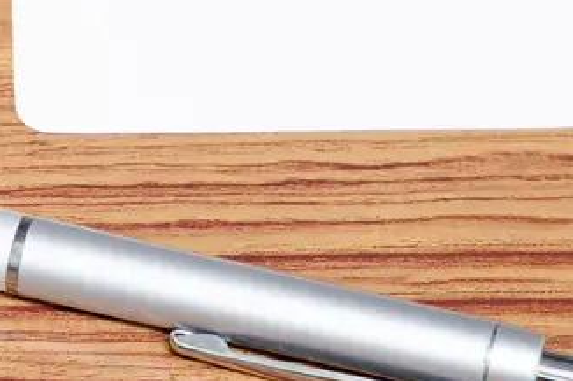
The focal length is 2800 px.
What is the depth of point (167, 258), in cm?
37.8
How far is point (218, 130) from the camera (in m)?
0.403
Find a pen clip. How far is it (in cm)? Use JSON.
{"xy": [319, 374], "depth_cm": 37.2}
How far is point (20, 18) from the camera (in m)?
0.419
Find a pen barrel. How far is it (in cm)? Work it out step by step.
Position in the image: (278, 313)
Endpoints: (20, 255), (531, 371)
Size in pixels = √((531 − 20)² + (371 − 255)²) = 524 px
Real size ≈ 7.0 cm
Depth = focal length × real size / size in pixels = 2800 × 7.0 / 524 = 37.4 cm
